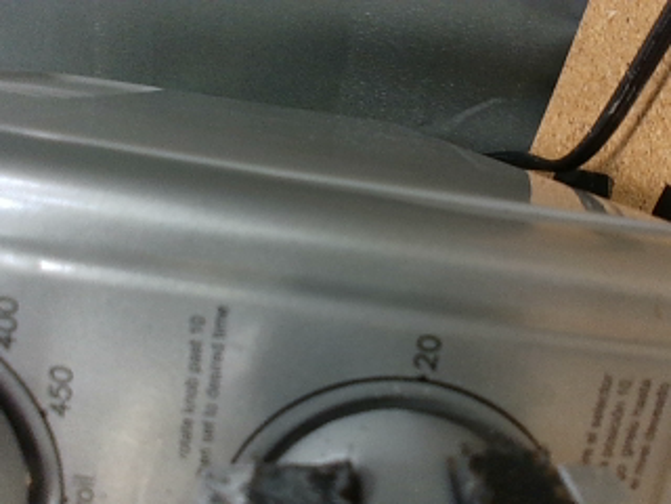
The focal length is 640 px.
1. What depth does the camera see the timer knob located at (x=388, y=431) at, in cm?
approximately 7.4 cm
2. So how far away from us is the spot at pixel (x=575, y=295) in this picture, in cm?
approximately 7.2 cm
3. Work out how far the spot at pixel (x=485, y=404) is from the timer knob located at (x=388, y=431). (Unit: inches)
approximately 0.5 in
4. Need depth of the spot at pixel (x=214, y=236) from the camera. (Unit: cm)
approximately 7.0 cm
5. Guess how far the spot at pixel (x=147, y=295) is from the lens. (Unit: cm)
approximately 7.1 cm
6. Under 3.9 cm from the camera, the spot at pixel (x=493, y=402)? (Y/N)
N
